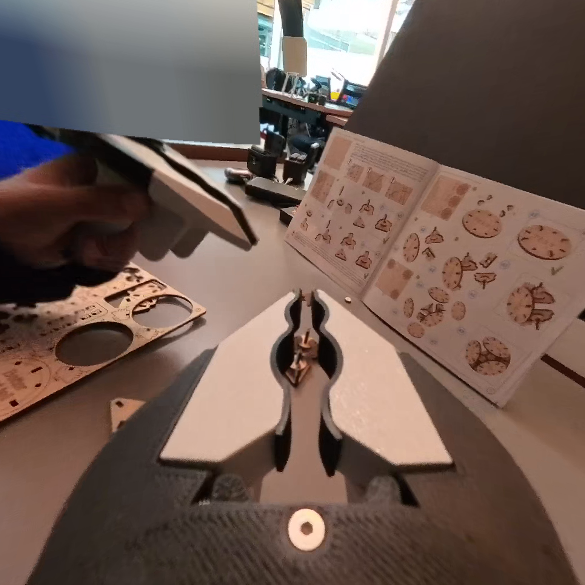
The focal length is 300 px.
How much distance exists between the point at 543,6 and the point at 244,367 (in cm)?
43.9

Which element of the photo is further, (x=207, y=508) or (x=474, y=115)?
(x=474, y=115)

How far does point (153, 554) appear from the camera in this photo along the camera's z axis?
44 millimetres

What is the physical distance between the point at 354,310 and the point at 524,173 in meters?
0.208

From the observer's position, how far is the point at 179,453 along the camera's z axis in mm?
64

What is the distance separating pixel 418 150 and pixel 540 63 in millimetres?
120

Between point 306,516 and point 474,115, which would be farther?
point 474,115

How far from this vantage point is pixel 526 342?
24.9 cm

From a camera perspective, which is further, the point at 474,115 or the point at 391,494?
the point at 474,115

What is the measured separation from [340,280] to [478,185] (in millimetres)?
181

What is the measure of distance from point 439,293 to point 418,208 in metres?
0.096

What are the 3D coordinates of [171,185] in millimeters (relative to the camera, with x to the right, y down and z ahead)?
(-67, -59, 182)

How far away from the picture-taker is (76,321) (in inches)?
10.69

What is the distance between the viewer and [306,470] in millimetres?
192

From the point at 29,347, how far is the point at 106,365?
62 millimetres

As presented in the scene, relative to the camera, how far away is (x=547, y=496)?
195 millimetres

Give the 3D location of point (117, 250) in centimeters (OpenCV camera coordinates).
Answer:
(-12.3, -2.8, 22.7)

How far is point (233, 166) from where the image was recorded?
0.824m

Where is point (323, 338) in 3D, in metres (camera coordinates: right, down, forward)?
(0.011, 0.017, 0.103)

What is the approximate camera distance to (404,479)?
0.057 m

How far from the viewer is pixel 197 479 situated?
59 millimetres
